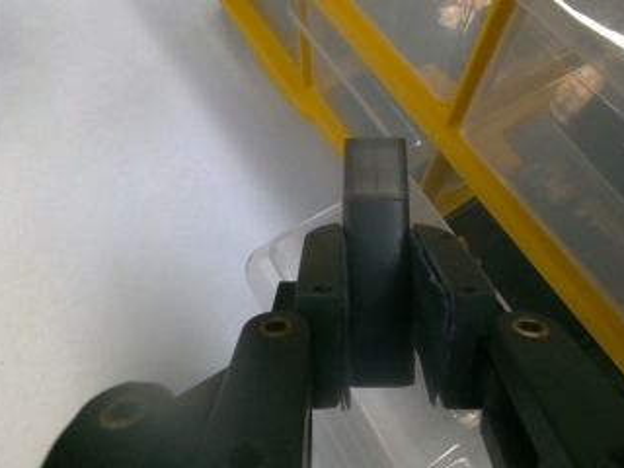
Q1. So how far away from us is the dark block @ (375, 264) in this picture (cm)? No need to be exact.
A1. Estimated at 9 cm.

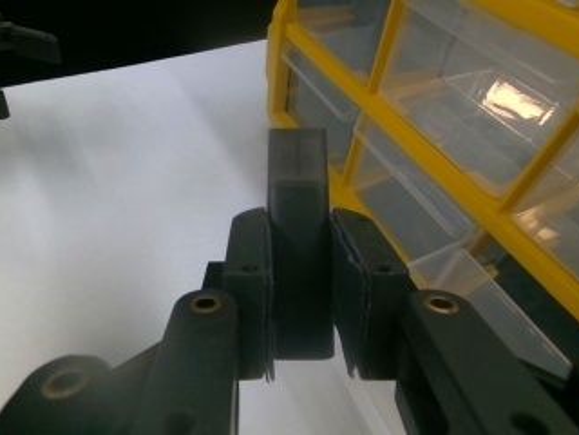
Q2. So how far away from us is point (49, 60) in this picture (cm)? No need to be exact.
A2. Estimated at 34 cm.

